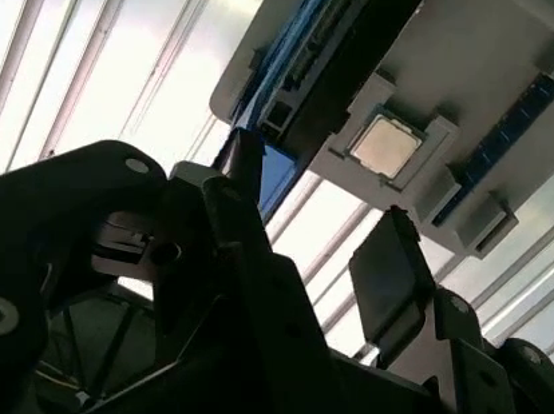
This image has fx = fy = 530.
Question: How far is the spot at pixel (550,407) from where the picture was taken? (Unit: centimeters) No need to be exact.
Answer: approximately 10 centimeters

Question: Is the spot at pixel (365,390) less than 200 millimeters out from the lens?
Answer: yes

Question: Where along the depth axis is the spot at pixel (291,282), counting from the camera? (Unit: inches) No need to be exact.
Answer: approximately 4 inches

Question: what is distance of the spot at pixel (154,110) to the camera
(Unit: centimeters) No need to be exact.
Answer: approximately 34 centimeters

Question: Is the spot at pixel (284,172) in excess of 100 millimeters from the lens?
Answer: yes

